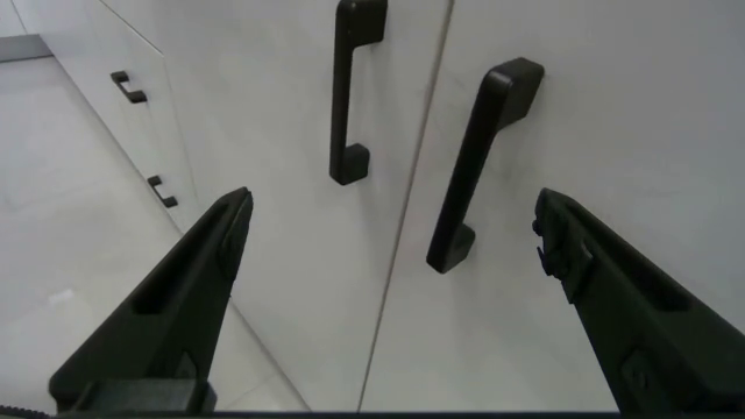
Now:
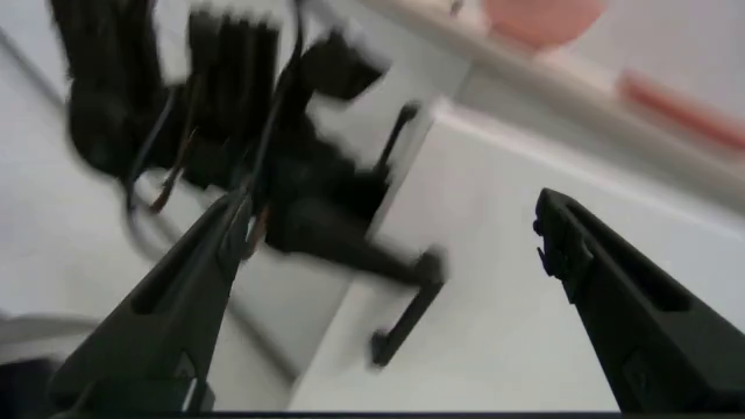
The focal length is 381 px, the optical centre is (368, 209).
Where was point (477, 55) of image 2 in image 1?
out of view
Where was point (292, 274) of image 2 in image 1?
[292, 332]
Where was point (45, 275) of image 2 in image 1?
[65, 322]
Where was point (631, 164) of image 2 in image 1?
out of view
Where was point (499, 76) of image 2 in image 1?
out of view
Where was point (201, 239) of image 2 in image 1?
on the gripper
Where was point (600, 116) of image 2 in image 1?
out of view
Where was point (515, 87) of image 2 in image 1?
out of view
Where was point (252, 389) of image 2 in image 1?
out of view
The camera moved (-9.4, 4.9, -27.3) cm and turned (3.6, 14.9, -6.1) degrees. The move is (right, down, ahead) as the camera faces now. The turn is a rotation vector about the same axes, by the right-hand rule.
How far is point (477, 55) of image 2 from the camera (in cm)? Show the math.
Same point in image 1: out of view, so can't triangulate
Depth ≈ 38.5 cm
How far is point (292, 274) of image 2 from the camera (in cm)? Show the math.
Same point in image 1: (292, 332)
Lens distortion: small
With the camera's turn undone = (292, 332) rotated by (-3.6, -14.9, 6.1) degrees = (161, 357)
Disparity in x = 161 − 292 = -131 px
Pixels from centre = 161 − 368 = -207 px
Depth = (focal length × move right − pixels from centre × move ahead) ÷ disparity = (381 × (-9.4) − (-207) × (-27.3)) ÷ (-131) = (-3581.4 − 5651.1) ÷ (-131) = -9232.5 ÷ (-131) = 70.5 cm
